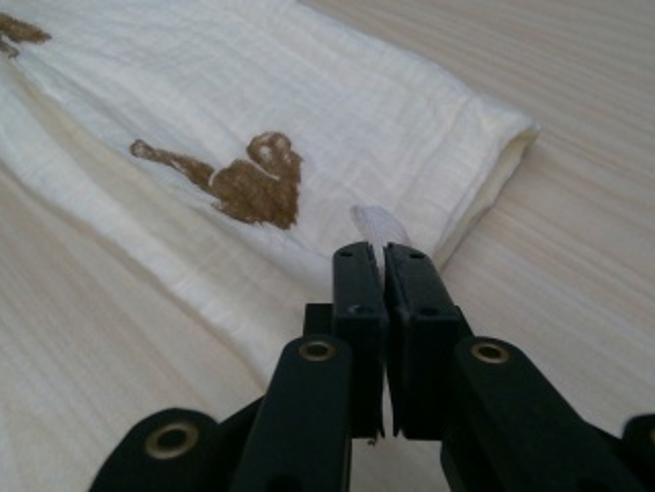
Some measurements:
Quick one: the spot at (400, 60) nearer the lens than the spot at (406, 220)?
no

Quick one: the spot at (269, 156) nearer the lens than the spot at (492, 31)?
yes

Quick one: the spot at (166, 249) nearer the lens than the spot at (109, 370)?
no

